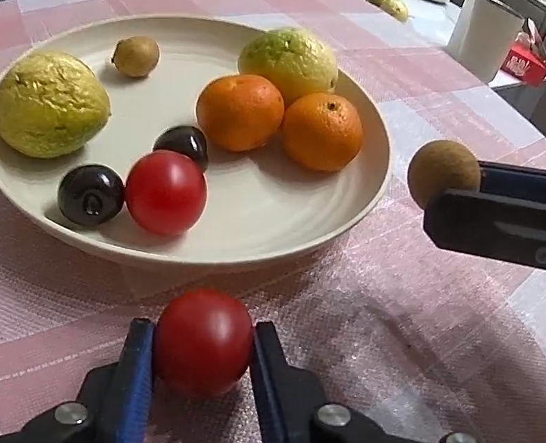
Find the distance between pixel [46, 103] and the camera.
=> 17.5 cm
Is the separation between the red tomato @ [202, 351] and the camera under 20 cm? (yes/no)
=> yes
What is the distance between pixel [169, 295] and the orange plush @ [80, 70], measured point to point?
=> not in frame
